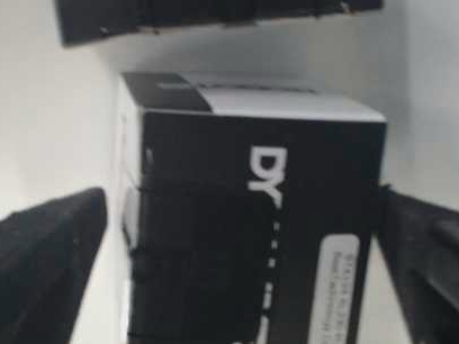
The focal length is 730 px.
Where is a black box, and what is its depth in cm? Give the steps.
Position in the image: (246, 200)
Edge pixels: (123, 235), (369, 244)
Size in the image = sqrt((369 - 123)^2 + (244 - 235)^2) = 246 px
Real size: about 4.8 cm
Depth = focal length * real size / size in the image = 730 * 4.8 / 246 = 14.2 cm
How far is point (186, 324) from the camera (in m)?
0.14
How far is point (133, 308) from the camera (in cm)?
13.9
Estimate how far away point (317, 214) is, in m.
0.14
